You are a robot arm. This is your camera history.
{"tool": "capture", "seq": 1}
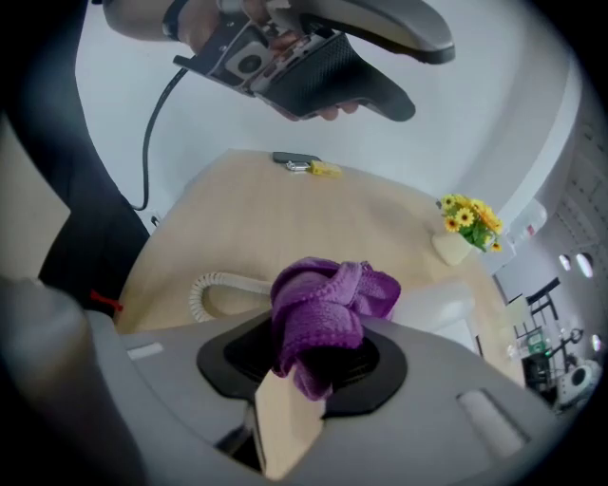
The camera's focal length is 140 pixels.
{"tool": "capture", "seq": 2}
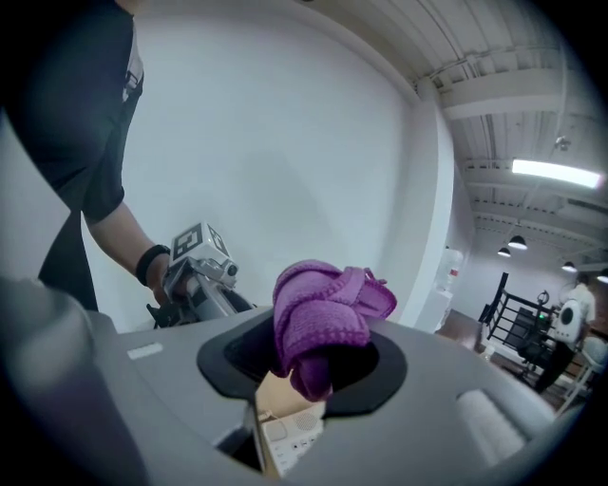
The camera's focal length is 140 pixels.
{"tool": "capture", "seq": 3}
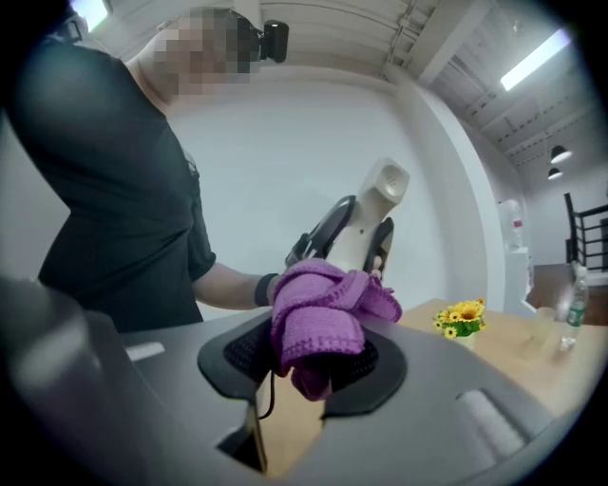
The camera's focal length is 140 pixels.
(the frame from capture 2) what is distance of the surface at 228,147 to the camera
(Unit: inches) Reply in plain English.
The surface at 228,147 is at a depth of 18.6 inches.

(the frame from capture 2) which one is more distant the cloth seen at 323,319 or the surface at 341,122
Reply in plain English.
Ranking the cloth seen at 323,319 and the surface at 341,122 by depth, the farther comes out as the surface at 341,122.

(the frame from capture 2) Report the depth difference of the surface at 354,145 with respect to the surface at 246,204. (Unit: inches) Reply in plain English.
Subtracting the depth of the surface at 246,204 from that of the surface at 354,145 gives 5.9 inches.

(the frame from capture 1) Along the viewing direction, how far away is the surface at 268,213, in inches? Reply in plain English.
The camera's distance to the surface at 268,213 comes out to 9.7 inches.

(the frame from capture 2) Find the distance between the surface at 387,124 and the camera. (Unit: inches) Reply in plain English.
The camera is separated from the surface at 387,124 by 30.8 inches.

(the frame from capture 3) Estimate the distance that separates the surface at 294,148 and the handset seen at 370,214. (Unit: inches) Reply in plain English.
In the real scene, the surface at 294,148 and the handset seen at 370,214 are separated by 29.4 inches, point to point.

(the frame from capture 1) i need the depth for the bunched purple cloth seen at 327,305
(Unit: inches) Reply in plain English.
The range from the camera to the bunched purple cloth seen at 327,305 is 2.8 inches.

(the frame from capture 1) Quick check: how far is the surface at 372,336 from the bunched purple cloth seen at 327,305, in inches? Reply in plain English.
The segment joining the surface at 372,336 and the bunched purple cloth seen at 327,305 has a length of 1.2 inches.

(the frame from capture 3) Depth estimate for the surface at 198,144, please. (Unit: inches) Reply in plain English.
Relative to the camera, the surface at 198,144 sits at a depth of 26.1 inches.

